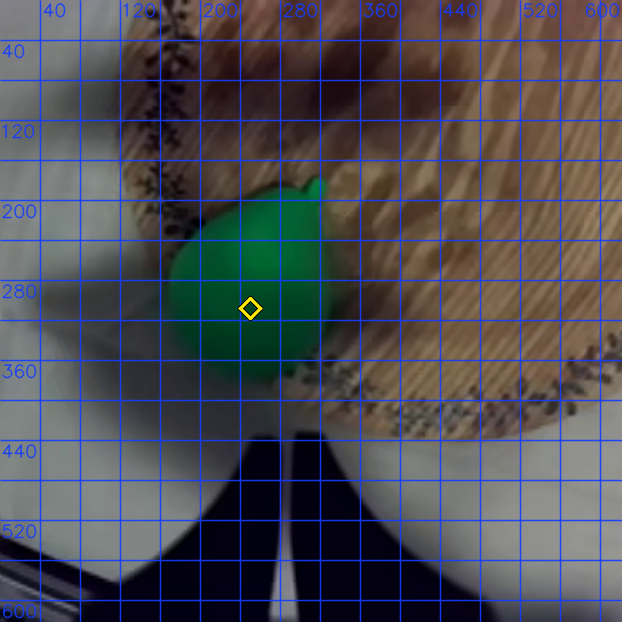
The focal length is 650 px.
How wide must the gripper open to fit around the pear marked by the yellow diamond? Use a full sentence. The estimated width of the pear marked by the yellow diamond is 2.6 in.
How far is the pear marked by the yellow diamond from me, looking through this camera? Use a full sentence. The estimated depth of the pear marked by the yellow diamond from the camera is 9.4 in.
